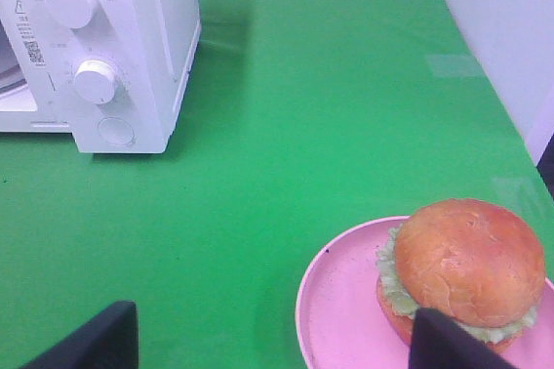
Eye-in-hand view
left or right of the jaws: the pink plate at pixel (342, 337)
right
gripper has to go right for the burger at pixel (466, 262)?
yes
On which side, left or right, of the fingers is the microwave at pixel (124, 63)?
left
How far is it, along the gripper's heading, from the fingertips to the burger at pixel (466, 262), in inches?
7.1in
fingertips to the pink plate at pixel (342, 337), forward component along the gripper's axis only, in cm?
22.0cm
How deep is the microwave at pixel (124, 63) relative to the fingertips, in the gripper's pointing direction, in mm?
361mm
